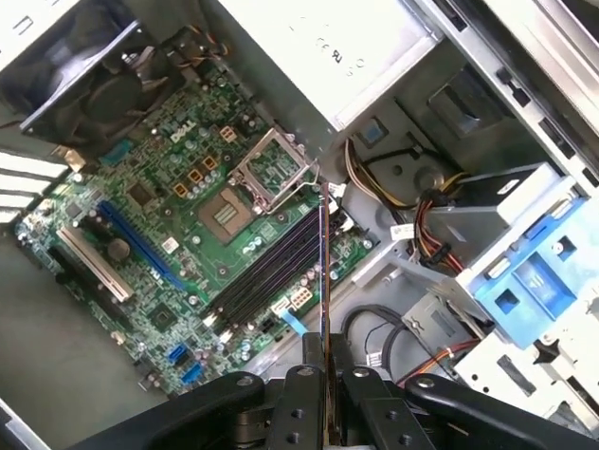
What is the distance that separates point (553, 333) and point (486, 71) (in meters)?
0.154

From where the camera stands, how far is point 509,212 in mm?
213

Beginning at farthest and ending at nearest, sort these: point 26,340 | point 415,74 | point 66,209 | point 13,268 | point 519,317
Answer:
point 66,209 > point 13,268 > point 26,340 > point 415,74 > point 519,317

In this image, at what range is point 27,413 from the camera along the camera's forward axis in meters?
0.233

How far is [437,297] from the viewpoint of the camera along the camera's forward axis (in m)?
0.317

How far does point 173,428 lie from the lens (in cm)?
8.5

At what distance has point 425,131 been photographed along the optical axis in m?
0.361

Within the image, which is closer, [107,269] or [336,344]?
[336,344]

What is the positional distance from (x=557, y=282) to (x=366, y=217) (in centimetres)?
18.1

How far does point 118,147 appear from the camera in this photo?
33.9 cm

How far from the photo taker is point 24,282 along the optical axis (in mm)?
318

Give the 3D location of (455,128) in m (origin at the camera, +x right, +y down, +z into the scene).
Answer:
(0.090, -0.055, 0.215)

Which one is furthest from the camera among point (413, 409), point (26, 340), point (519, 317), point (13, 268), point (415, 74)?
point (13, 268)

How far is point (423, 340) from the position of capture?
1.032ft

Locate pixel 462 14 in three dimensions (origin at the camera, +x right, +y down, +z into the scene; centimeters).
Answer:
(8.8, -11.4, 20.2)

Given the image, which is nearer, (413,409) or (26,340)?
(413,409)

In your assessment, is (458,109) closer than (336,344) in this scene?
No

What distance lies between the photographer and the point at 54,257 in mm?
339

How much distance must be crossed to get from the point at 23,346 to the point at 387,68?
312mm

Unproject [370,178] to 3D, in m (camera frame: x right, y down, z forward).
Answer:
(0.067, -0.044, 0.356)

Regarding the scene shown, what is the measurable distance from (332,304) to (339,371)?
0.822 ft

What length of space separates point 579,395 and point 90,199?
15.90 inches

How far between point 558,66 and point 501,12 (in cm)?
4.1
